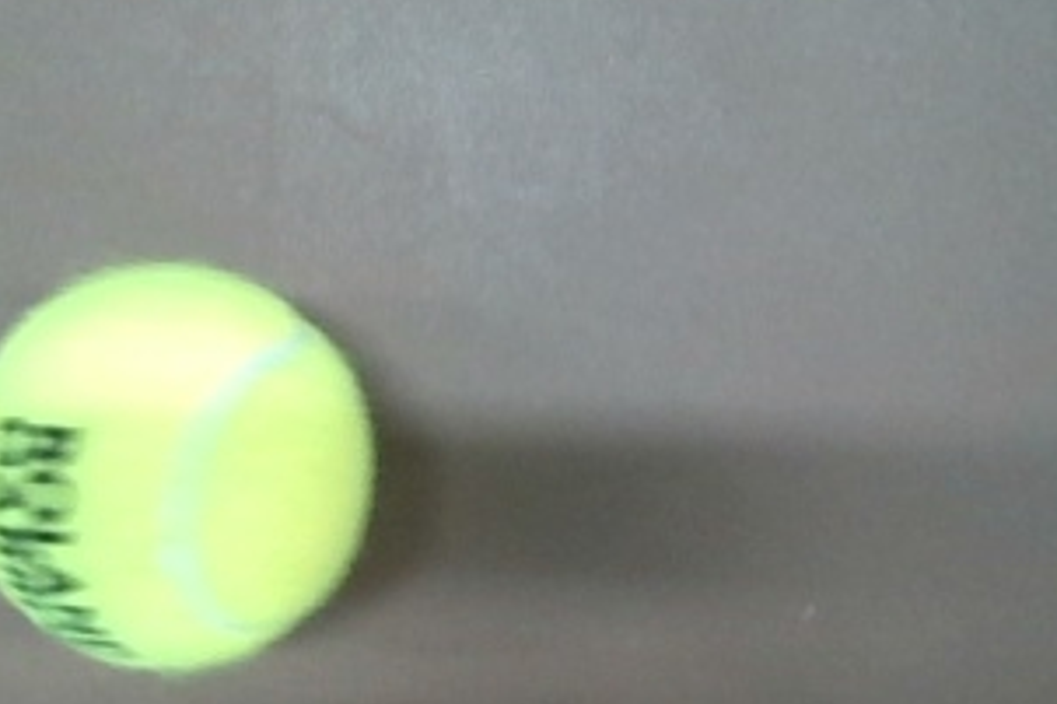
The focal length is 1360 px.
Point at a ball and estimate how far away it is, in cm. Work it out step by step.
Pixel: (166, 432)
Opposite edges: (21, 322), (310, 611)
Apparent size = √((310 − 21)² + (611 − 322)²) = 409 px
Physical size ≈ 6.9 cm
Distance = focal length × physical size / apparent size = 1360 × 6.9 / 409 = 22.9 cm
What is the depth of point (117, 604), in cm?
21.2
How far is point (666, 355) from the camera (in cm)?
26.0
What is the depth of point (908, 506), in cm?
26.2
